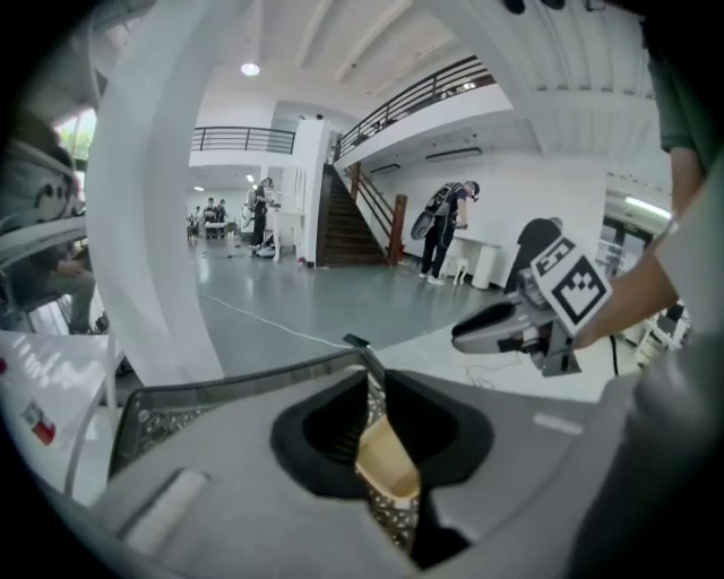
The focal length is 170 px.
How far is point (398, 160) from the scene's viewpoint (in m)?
3.659

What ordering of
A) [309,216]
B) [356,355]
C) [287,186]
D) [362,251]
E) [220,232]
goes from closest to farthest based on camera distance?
[356,355] < [309,216] < [362,251] < [287,186] < [220,232]

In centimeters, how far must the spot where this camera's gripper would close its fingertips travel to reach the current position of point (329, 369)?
32.4

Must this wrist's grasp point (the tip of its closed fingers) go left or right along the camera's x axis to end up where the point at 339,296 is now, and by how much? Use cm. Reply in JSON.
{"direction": "left", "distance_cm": 27.6}

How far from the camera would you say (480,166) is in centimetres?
246.9

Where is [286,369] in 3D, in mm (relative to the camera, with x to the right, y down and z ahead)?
(-187, 183, 345)

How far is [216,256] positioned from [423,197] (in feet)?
14.234

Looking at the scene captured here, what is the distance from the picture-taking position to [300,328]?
3.376 feet

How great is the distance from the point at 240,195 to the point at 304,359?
22.852 ft

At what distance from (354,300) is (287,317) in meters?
0.606

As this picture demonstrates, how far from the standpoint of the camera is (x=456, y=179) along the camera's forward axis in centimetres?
291.3

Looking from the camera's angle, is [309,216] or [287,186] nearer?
[309,216]

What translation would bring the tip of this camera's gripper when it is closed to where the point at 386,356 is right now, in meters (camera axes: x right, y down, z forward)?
(0.088, 0.334, 0.821)

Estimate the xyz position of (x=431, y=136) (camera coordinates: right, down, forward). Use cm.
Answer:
(99.4, -244.7, 211.2)

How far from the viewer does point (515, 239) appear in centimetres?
229.2

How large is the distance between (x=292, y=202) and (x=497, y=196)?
3877 millimetres

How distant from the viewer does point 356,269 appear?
2433 millimetres

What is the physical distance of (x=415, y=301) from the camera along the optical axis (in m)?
1.712

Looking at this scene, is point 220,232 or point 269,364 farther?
point 220,232

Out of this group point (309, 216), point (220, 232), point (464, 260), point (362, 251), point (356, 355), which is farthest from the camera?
point (220, 232)

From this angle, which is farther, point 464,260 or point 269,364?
point 464,260

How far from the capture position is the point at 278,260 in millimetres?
2329

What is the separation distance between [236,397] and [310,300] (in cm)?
116.7

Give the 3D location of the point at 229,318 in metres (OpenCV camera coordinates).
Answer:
(-0.959, 0.203, 0.971)

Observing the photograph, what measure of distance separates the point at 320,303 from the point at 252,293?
636 millimetres

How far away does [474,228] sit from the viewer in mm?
2862

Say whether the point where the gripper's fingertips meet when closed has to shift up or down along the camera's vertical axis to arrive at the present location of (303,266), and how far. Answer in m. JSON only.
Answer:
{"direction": "up", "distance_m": 0.361}
